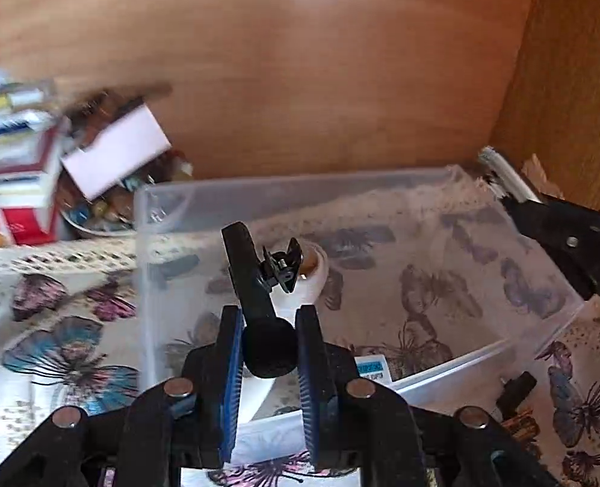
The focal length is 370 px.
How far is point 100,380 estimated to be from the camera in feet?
0.597

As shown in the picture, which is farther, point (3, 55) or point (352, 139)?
point (352, 139)

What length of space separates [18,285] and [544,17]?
1.970 ft

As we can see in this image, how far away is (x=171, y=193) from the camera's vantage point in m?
0.226

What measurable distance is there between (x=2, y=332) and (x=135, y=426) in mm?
219

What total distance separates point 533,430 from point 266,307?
0.220 meters

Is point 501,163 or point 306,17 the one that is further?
point 306,17

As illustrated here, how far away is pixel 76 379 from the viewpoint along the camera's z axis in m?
0.177

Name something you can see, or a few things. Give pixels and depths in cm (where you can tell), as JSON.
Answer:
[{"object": "butterfly-print cloth", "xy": [67, 359], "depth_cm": 18.2}, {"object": "clear plastic bin", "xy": [440, 181]}, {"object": "matte black clip", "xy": [256, 299], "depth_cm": 12.8}]

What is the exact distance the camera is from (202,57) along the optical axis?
0.270 m

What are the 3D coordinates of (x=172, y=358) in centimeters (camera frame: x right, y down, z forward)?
(-7.7, 7.1, 20.9)

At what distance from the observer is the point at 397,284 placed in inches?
11.27

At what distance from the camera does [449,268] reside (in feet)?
1.016

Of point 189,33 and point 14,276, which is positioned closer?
point 14,276

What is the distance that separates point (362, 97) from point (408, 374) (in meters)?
0.267

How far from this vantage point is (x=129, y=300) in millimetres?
231

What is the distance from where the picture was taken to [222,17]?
0.830 feet

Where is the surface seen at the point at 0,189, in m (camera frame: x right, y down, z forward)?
(-0.179, -0.030, 0.166)
